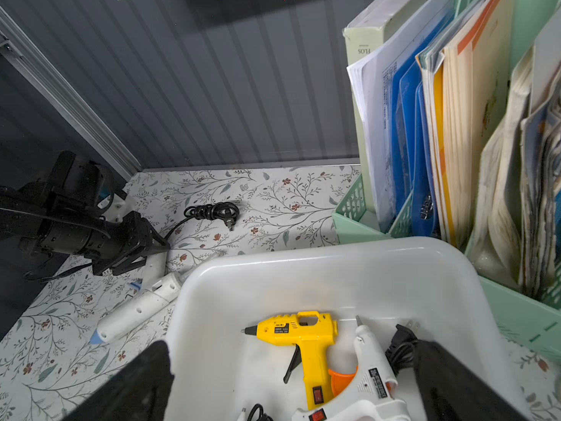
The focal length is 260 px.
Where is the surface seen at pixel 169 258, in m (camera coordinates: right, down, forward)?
(-0.223, 0.091, 0.539)

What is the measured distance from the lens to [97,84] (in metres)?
0.650

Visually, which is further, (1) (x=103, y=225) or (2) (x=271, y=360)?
(1) (x=103, y=225)

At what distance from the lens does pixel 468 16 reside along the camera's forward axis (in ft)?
0.727

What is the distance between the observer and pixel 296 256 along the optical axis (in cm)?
29.2

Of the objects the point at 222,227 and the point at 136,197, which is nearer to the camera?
the point at 222,227

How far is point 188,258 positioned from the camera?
523mm

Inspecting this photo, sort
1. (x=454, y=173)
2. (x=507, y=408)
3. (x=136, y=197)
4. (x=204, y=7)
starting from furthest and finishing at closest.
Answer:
(x=136, y=197) → (x=204, y=7) → (x=454, y=173) → (x=507, y=408)

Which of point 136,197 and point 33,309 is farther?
point 136,197

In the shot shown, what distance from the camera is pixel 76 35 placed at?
56.3cm

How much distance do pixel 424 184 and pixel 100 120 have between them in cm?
82.3

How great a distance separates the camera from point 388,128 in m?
0.290

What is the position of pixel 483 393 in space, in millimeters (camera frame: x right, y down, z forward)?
(53, 45, 64)

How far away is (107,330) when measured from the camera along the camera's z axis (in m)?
0.429

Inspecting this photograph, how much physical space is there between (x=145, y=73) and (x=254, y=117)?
25.4cm

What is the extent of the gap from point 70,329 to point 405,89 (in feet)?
2.156

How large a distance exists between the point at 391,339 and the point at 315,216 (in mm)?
233

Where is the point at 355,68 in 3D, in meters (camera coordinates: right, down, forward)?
(0.070, -0.123, 0.232)

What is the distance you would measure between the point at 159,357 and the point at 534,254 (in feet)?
1.052

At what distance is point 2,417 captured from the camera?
0.436 m

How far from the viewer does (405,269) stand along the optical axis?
266 millimetres

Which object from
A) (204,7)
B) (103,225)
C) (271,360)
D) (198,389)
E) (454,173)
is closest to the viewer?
(454,173)

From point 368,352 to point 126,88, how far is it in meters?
0.717
